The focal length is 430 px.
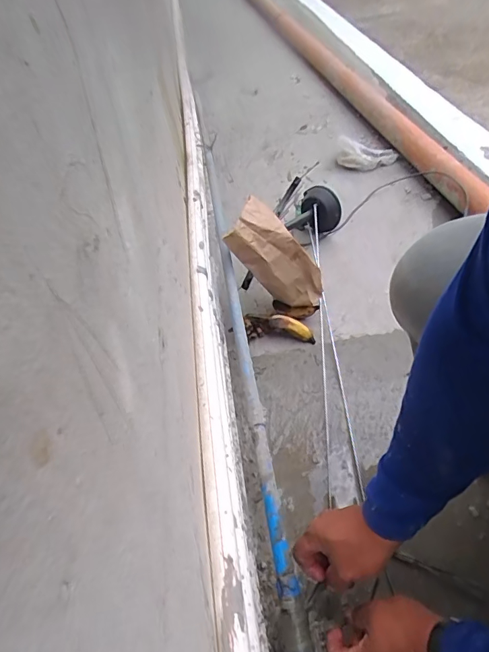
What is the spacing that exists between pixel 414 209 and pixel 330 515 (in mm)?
945

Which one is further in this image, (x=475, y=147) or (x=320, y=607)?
(x=475, y=147)

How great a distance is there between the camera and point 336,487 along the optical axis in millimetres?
686

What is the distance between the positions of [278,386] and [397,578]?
359mm

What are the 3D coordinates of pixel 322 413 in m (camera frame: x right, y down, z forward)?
(0.141, 0.157, 0.777)

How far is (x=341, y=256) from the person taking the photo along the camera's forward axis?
108.3cm

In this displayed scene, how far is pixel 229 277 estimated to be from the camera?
0.824 metres

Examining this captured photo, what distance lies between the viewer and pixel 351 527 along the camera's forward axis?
19.19 inches

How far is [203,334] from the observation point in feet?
1.922

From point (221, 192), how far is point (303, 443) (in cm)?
77.7

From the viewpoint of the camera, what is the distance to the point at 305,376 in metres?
0.835

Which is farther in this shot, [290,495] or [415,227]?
[415,227]

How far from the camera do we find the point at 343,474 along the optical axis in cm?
69.5

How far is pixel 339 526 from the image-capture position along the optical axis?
19.51 inches

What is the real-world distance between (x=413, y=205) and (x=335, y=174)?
27.4 centimetres

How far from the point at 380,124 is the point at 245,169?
0.470 meters

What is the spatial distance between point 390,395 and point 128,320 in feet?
2.147

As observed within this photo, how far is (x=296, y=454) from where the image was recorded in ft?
2.416

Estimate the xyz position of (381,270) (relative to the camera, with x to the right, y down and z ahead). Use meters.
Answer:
(0.335, -0.136, 1.055)

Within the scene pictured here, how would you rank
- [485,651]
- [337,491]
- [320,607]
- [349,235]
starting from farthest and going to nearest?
[349,235] → [337,491] → [320,607] → [485,651]

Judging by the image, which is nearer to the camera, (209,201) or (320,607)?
(320,607)

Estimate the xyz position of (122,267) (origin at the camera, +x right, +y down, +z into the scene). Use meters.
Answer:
(-0.069, -0.034, 0.246)

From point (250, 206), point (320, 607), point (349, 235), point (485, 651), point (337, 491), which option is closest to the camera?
point (485, 651)
